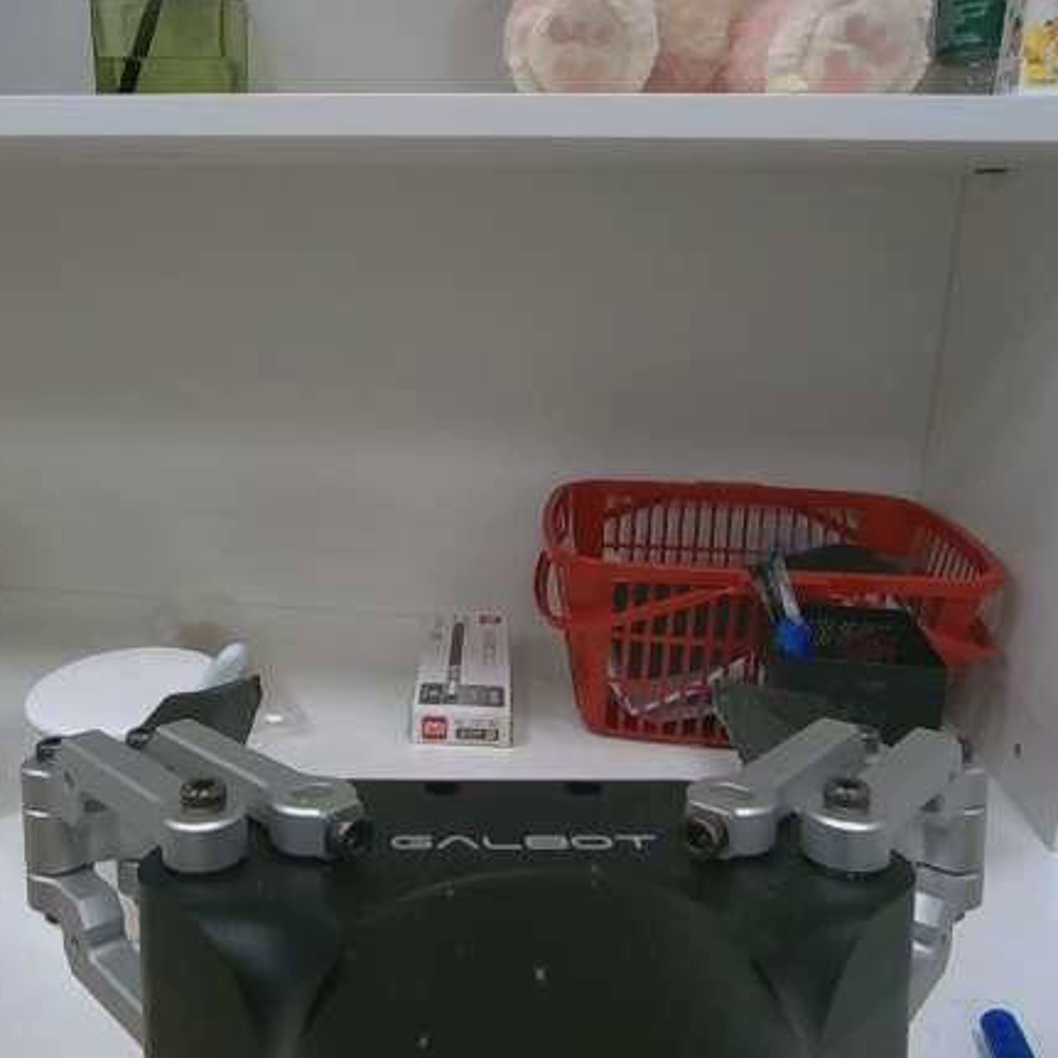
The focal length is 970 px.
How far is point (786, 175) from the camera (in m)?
0.621
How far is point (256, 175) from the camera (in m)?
0.665
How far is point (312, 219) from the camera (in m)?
0.668
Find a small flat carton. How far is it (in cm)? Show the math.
Position in the image: (460, 681)
Opposite edges: (416, 679), (511, 679)
Size in the image = 511 - 416 = 95 px
True size ≈ 5.8 cm
Distance from the camera = focal length * true size / size in the image = 970 * 5.8 / 95 = 59.2 cm
